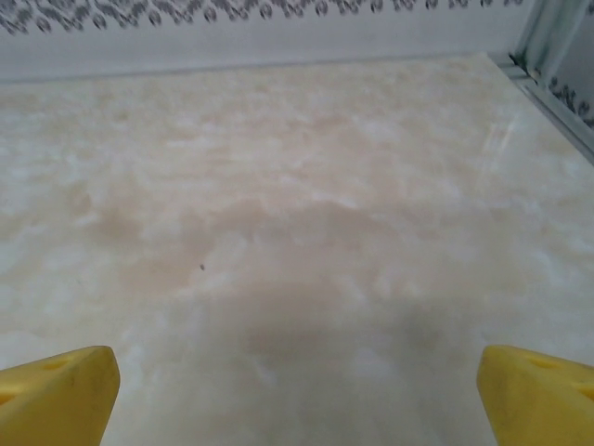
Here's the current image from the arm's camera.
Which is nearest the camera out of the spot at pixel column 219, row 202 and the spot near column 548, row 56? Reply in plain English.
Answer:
The spot at pixel column 219, row 202 sits closer.
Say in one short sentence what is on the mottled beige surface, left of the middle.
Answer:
A tiny dark speck is on the beige surface.
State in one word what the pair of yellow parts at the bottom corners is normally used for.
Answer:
grasping
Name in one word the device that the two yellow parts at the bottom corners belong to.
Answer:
gripper
